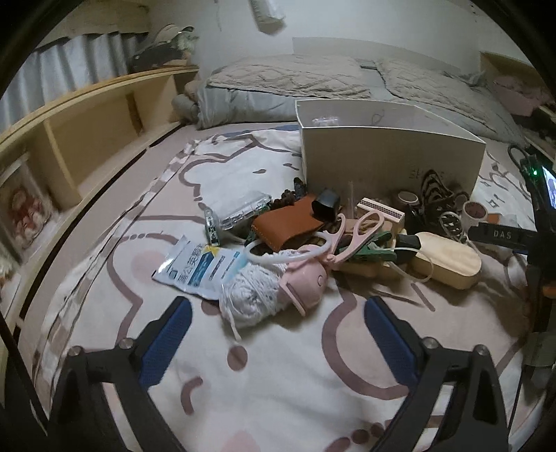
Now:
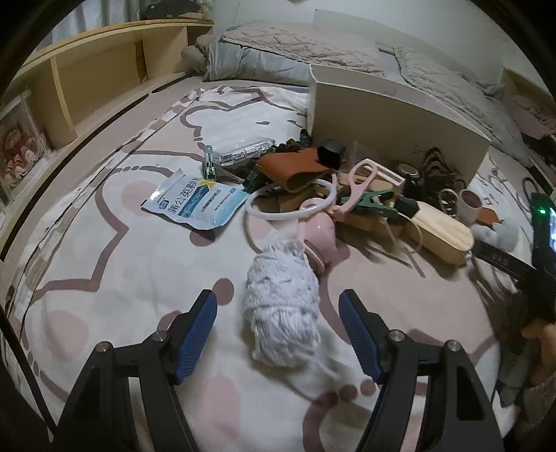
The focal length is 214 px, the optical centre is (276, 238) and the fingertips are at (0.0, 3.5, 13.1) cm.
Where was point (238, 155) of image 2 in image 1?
[236, 218]
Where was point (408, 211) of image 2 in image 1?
[411, 249]
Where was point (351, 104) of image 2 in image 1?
[339, 144]
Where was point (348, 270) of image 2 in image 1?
[356, 320]
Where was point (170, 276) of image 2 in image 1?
[187, 346]
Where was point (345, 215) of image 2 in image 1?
[339, 264]
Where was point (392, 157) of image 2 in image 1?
[390, 186]
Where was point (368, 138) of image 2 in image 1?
[364, 172]
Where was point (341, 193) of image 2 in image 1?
[340, 243]
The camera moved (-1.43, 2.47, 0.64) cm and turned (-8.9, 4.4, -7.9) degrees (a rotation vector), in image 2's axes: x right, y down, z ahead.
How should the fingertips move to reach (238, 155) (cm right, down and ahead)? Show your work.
In image 1: (236, 218)
Lens distortion: too large to triangulate
Depth by eye: about 21.7 cm
Right of the camera: about -4.1 cm
Down from the camera: about -8.9 cm
Offset = (right, down, depth) - fingertips = (-4.1, -8.9, 21.7) - (0.0, 3.5, 13.1) = (-4.1, -12.4, 8.6) cm
Between the fingers? no
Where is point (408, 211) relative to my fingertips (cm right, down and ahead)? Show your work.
In image 1: (411, 249)
Lens distortion: too large to triangulate
Depth by eye: about 16.2 cm
Right of the camera: about 11.7 cm
Down from the camera: about -2.4 cm
Offset = (right, down, depth) - fingertips = (11.7, -2.4, 16.2) - (0.0, 3.5, 13.1) = (11.7, -5.9, 3.1) cm
Between the fingers? no
